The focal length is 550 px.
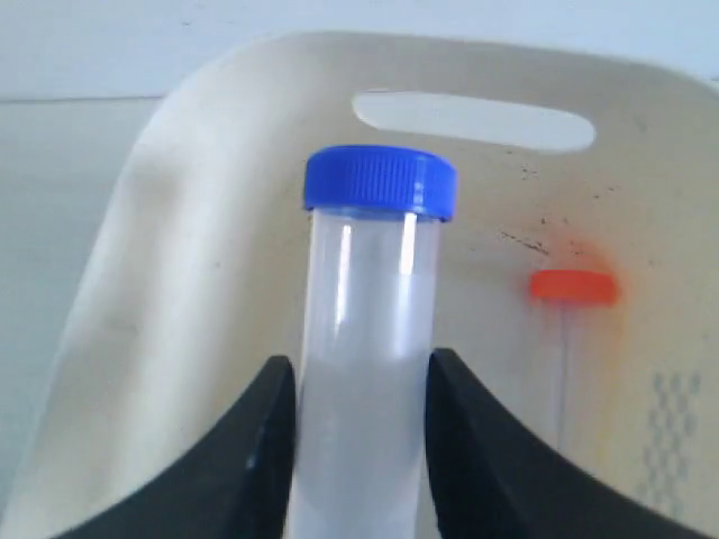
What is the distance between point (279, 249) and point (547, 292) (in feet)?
0.42

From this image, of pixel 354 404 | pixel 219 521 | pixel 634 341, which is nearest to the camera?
pixel 219 521

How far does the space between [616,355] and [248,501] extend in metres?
0.23

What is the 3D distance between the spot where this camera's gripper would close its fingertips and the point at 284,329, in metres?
0.15

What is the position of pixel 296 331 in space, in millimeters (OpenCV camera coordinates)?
(-30, 43, 271)

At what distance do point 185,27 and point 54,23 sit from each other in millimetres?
87

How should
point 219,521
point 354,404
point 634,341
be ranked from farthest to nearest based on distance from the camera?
point 634,341 → point 354,404 → point 219,521

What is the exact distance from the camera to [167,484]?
6.8 cm

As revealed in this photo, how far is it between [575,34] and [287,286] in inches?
7.85

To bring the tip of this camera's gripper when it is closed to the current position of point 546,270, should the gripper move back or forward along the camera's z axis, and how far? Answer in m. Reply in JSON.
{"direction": "forward", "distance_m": 0.143}

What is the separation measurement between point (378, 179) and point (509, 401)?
0.637 ft

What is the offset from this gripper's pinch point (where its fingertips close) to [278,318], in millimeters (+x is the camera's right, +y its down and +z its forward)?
(-40, 2, 149)

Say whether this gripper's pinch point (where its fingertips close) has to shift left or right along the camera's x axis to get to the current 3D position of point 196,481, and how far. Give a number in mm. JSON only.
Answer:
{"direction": "left", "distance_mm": 22}

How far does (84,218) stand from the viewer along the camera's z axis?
0.32 meters

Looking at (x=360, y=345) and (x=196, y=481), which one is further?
(x=360, y=345)

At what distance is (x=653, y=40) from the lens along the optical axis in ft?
0.93

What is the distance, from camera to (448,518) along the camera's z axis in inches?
2.49

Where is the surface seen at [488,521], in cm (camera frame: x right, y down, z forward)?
(1.5, 3.1, 6.2)

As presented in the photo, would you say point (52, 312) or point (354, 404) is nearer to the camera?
point (354, 404)

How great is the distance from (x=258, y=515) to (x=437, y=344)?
209mm

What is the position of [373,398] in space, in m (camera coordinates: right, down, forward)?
(0.003, 0.027, 0.097)

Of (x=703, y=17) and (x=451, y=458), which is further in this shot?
(x=703, y=17)

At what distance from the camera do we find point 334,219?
0.10 m

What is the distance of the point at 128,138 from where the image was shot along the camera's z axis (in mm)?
322

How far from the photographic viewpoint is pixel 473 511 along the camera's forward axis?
65 millimetres

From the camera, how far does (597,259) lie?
0.25 m

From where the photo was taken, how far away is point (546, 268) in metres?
0.27
